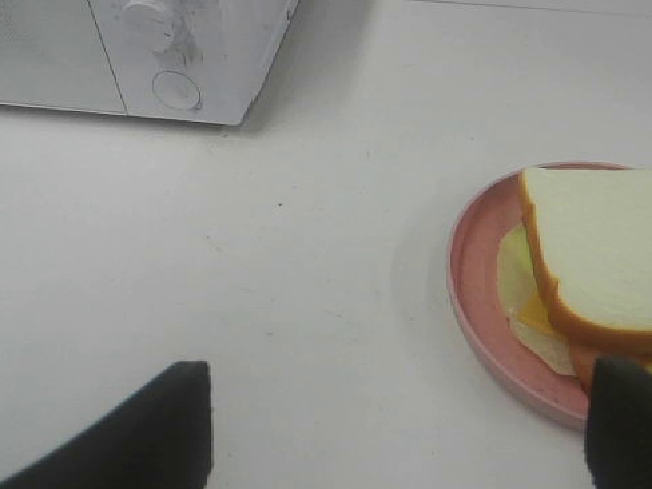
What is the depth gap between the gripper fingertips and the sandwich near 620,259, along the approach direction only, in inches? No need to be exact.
roughly 10 in

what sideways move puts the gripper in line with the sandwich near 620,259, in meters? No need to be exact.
right: 0.14 m

